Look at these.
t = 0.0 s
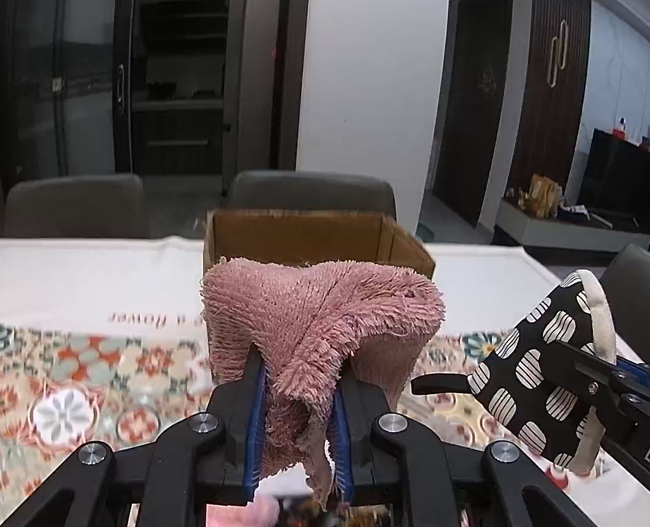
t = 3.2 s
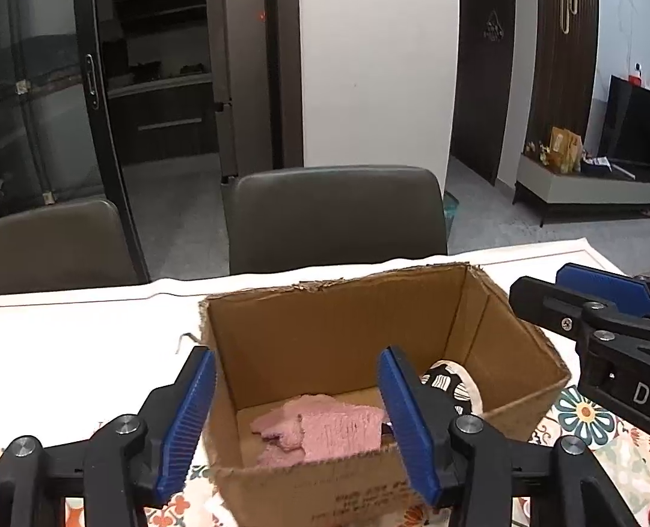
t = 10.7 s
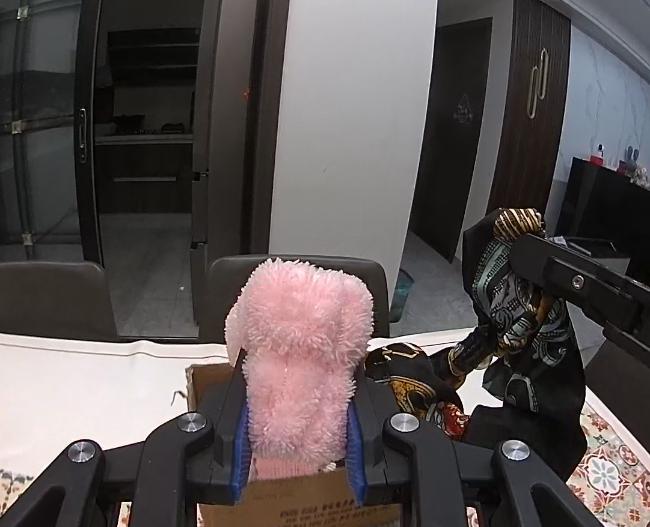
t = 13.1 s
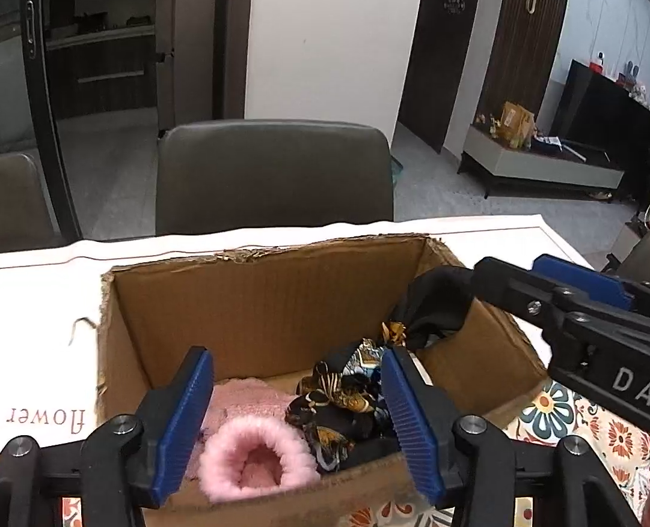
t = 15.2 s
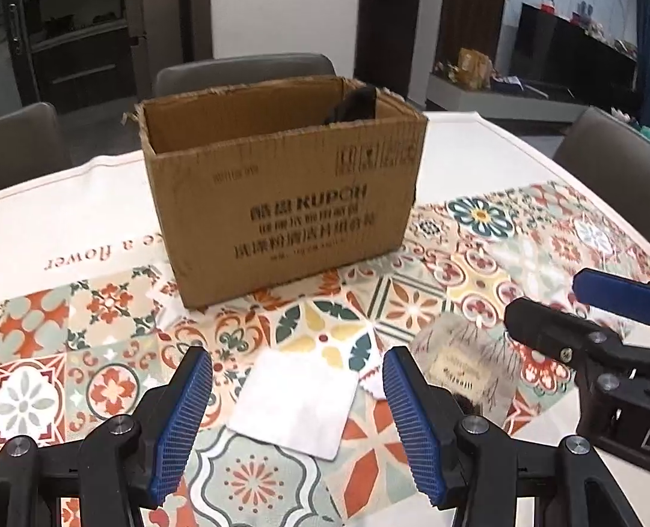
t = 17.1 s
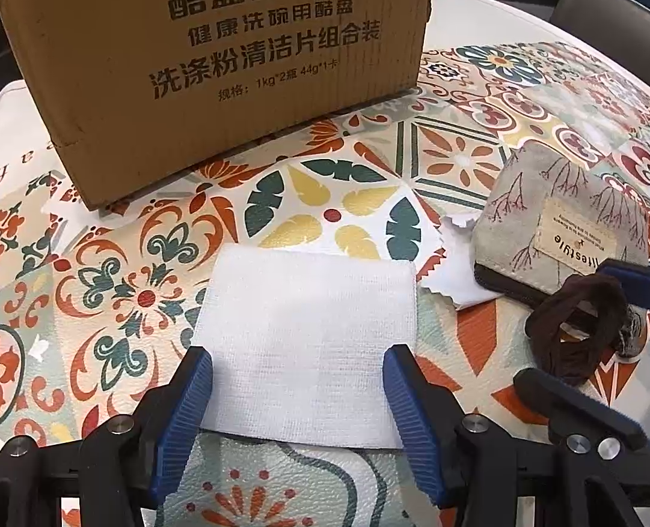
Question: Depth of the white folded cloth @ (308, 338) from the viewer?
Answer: Approx. 12.9 centimeters

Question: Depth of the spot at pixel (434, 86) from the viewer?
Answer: Approx. 25.5 centimeters

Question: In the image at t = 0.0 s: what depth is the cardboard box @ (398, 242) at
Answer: Approx. 45.1 centimeters

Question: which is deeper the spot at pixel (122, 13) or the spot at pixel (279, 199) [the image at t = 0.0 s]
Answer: The spot at pixel (122, 13)

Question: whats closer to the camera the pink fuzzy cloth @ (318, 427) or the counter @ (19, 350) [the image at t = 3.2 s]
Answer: The pink fuzzy cloth

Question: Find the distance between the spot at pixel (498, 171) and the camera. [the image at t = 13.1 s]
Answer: Approx. 217.9 centimeters

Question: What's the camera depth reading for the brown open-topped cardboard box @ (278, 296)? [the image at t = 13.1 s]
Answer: Approx. 25.4 centimeters

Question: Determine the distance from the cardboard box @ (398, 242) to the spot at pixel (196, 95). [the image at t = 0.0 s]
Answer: Approx. 339.7 centimeters

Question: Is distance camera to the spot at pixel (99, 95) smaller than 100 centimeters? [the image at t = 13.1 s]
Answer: No

